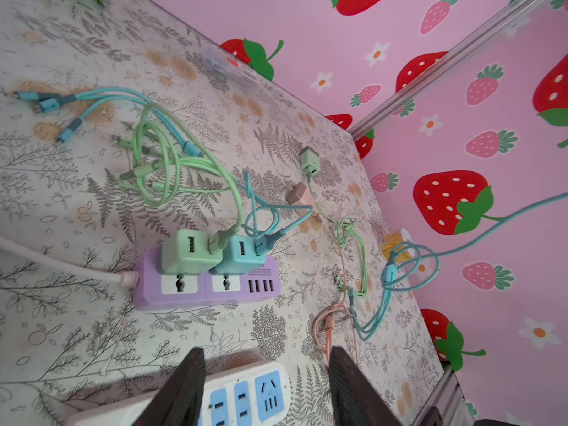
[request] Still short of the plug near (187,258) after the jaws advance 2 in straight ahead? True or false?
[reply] true
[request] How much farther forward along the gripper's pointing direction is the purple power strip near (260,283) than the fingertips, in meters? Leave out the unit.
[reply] 0.162
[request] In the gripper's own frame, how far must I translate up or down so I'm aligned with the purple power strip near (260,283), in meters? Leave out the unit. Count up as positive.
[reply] -0.098
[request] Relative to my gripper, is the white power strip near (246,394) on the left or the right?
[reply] left
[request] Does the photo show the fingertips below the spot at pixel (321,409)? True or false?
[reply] false
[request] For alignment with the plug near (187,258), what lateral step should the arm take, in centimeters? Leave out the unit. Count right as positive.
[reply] -6.1
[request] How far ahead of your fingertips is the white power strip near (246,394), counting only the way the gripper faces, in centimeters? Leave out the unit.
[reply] 7.2
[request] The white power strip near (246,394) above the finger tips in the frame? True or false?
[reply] false
